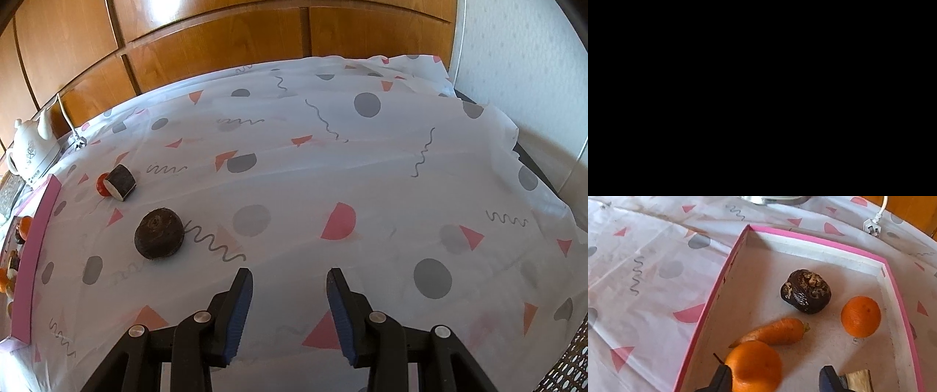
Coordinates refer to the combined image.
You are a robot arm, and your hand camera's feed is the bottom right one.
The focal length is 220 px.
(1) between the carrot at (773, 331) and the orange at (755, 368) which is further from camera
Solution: The carrot
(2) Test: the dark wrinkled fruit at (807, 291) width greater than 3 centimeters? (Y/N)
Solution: Y
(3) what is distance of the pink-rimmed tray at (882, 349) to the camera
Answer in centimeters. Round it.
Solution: About 20 centimeters
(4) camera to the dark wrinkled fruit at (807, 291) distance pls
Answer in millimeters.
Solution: About 200 millimeters
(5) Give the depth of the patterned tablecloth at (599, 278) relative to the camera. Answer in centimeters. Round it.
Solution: About 20 centimeters
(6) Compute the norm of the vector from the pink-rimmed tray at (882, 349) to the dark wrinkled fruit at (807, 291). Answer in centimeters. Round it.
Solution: About 10 centimeters
